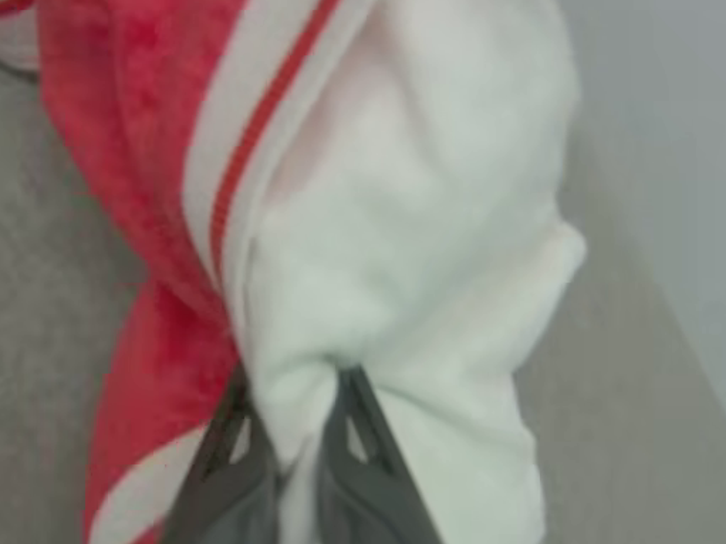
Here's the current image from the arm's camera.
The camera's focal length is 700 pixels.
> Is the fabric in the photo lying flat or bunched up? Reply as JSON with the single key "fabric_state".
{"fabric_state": "bunched up"}
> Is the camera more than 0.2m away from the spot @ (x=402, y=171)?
No.
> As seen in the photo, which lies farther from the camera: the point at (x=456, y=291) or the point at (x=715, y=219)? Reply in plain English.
Checking the point at (x=456, y=291) against the point at (x=715, y=219), the farther from the camera turns out to be the point at (x=715, y=219).
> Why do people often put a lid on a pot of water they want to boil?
A lid keeps the heat in, so the water boils sooner.
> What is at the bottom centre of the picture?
It is a pair of dark gripper fingers.
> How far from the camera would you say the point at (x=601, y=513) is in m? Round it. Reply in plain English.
In camera coordinates, the point at (x=601, y=513) has a depth of 0.26m.
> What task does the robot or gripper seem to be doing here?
Picking up or handling a cloth
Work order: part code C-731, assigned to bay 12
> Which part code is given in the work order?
C-731
